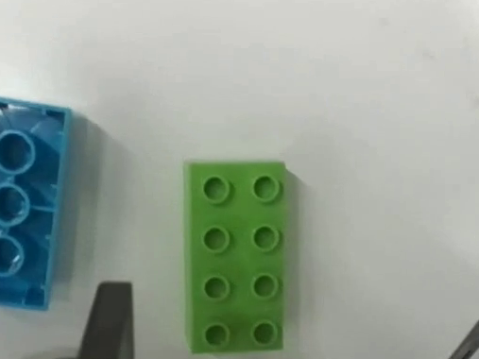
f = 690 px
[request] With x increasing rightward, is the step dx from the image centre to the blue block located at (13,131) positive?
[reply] No.
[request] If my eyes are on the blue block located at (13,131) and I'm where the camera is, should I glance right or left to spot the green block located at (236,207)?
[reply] Right.
